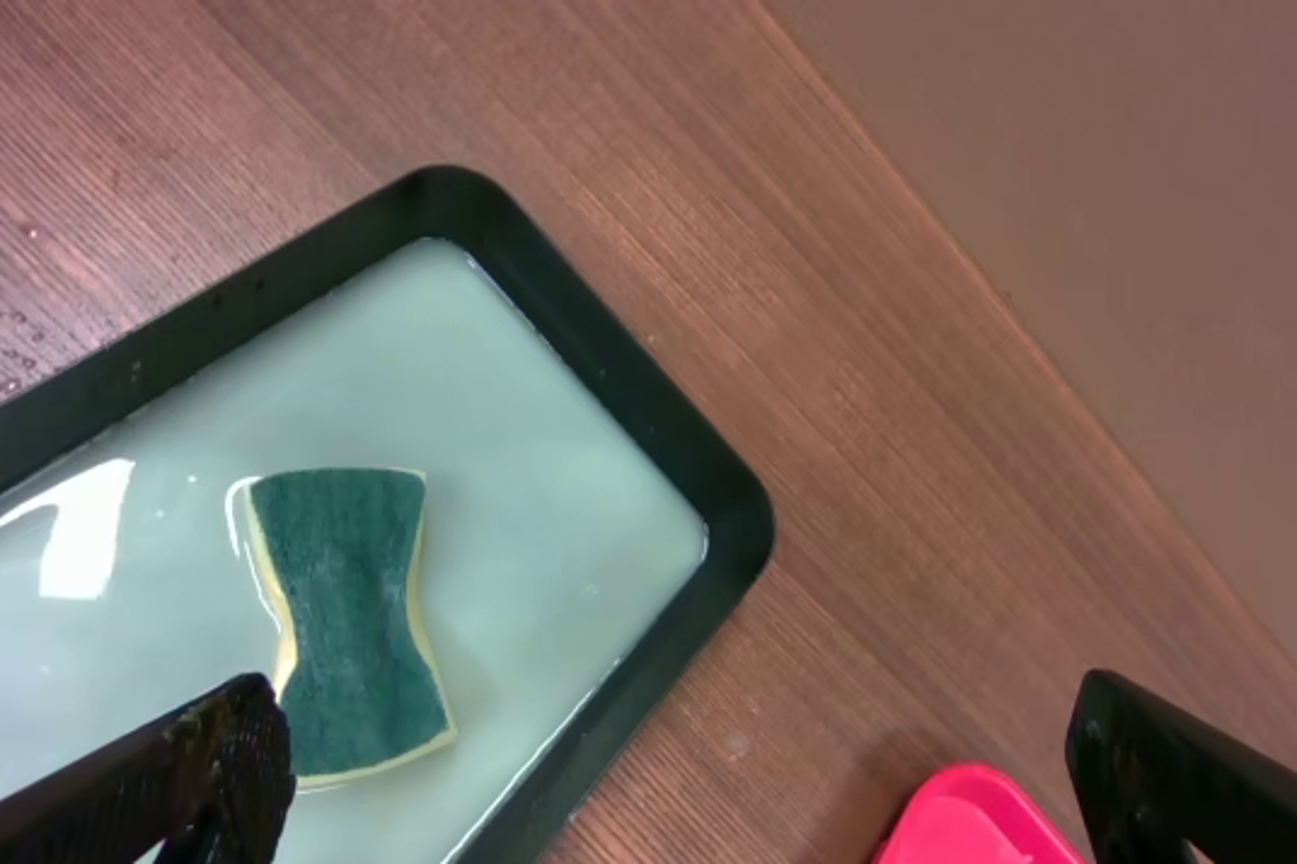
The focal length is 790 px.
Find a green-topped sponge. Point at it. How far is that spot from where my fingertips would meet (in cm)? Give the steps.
Where the fingertips would meet: at (671, 716), depth ~ 9.5 cm
Green-topped sponge: at (335, 519), depth ~ 23.3 cm
Forward = object depth - fingertip depth = 23.3 - 9.5 = 13.8 cm
Right of the fingertips ~ -10.1 cm
Down from the fingertips ~ -1.0 cm
Distance = sqrt(forward**2 + right**2 + down**2) = sqrt(13.8**2 + (-10.1)**2 + (-1.0)**2) = 17.1 cm
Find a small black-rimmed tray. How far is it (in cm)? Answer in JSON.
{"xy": [594, 487], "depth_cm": 30.8}
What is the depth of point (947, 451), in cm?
41.2
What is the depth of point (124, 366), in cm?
22.3
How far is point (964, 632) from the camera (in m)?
0.380
